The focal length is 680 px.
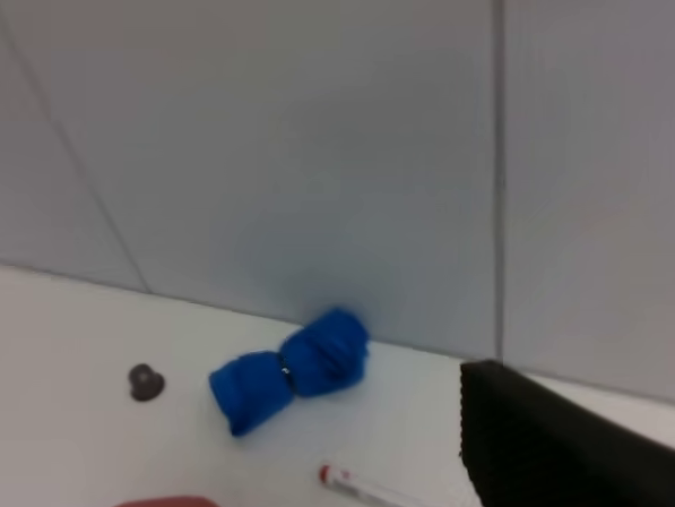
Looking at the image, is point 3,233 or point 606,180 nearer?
point 606,180

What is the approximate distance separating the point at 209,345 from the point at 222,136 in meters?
0.273

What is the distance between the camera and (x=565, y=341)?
1.989 ft

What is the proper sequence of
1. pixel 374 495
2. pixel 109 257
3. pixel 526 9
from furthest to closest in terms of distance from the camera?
pixel 109 257 → pixel 374 495 → pixel 526 9

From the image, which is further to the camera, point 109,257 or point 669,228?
point 109,257

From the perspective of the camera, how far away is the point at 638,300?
53.3 centimetres

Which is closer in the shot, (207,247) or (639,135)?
(639,135)

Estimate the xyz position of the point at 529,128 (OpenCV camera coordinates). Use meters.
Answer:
(0.126, -0.082, 0.450)

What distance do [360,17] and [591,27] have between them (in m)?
0.139

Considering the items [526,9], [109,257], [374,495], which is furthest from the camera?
[109,257]

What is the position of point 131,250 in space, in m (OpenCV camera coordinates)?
(-0.245, -0.003, 0.815)

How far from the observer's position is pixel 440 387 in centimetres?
65.9

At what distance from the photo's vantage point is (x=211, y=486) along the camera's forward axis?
2.056 ft

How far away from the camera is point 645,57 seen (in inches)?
15.11

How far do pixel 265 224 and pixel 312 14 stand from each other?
25.1 cm

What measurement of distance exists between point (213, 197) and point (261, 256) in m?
0.085

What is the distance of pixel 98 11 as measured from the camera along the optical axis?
1.722ft

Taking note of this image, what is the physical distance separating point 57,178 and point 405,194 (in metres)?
0.416

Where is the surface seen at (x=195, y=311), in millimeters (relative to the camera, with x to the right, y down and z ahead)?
(-167, 68, 797)

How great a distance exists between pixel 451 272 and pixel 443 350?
0.425 feet

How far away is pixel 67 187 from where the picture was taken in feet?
2.483

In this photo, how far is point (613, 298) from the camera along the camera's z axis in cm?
54.1

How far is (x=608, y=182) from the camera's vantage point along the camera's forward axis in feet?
1.505
